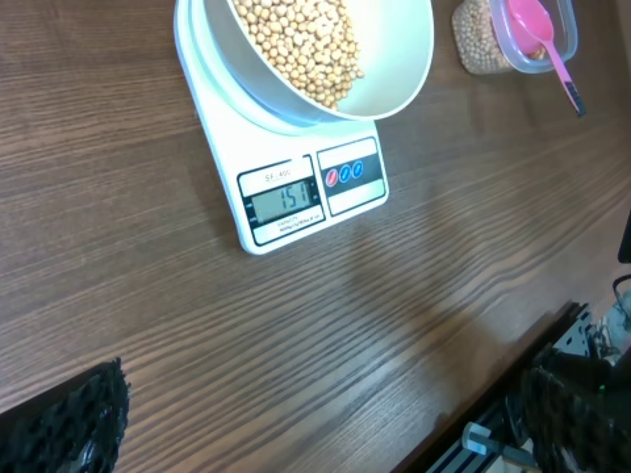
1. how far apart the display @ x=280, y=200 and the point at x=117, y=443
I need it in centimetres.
24.1 centimetres
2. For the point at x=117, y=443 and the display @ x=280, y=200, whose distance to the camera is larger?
the display @ x=280, y=200
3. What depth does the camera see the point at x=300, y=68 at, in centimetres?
29.1 centimetres
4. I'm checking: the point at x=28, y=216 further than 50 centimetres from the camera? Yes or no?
no
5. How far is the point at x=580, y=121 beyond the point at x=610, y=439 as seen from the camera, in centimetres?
57.3 centimetres
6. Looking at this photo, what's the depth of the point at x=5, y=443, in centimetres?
6.4 centimetres
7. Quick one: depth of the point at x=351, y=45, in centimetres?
33.1 centimetres
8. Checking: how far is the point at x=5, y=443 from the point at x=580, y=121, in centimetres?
76.6 centimetres
